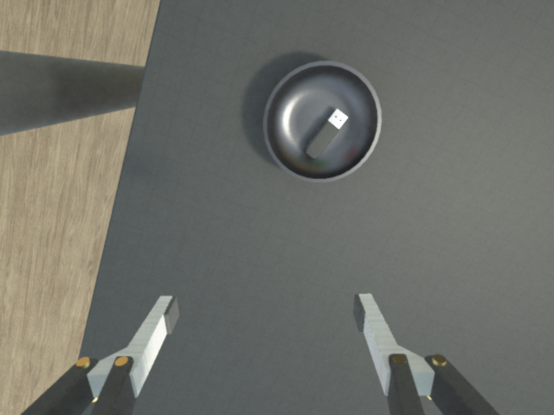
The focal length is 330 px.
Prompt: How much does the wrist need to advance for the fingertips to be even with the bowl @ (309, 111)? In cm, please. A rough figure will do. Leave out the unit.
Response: 15

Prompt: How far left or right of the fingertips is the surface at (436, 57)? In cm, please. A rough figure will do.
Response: right by 14

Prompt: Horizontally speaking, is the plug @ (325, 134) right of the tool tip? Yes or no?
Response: yes

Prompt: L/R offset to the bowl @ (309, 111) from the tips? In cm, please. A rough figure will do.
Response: right by 3

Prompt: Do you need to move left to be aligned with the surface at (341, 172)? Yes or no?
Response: no

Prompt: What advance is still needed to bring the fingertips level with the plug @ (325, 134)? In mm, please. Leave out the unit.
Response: 140

